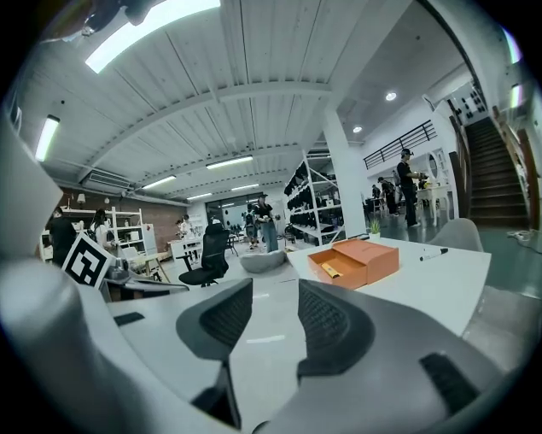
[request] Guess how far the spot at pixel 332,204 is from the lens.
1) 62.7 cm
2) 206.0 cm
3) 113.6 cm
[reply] 2) 206.0 cm
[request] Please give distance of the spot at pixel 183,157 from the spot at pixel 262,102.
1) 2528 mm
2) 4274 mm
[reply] 1) 2528 mm
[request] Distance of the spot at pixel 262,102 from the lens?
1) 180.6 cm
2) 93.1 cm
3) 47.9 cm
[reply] 1) 180.6 cm
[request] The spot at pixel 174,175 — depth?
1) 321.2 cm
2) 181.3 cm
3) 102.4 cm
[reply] 1) 321.2 cm
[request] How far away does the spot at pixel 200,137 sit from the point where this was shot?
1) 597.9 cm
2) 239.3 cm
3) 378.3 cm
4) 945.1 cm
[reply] 2) 239.3 cm
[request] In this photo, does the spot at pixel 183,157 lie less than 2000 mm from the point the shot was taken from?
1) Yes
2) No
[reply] 2) No
